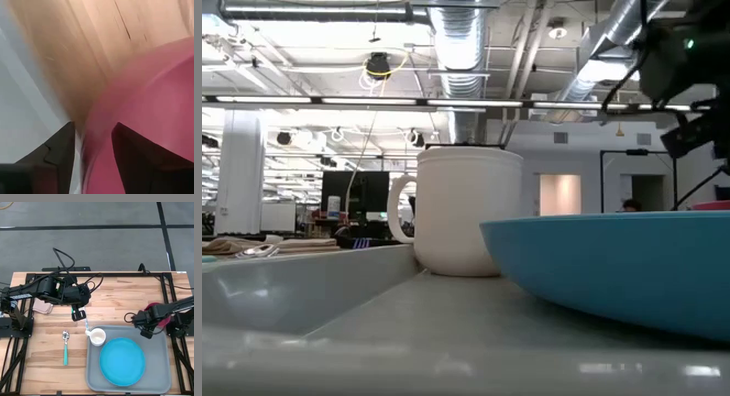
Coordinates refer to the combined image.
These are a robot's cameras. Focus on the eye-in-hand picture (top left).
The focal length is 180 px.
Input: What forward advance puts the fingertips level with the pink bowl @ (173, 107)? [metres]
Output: The pink bowl @ (173, 107) is 0.036 metres ahead.
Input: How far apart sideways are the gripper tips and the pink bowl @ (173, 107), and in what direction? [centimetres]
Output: It comes to 6.8 centimetres right.
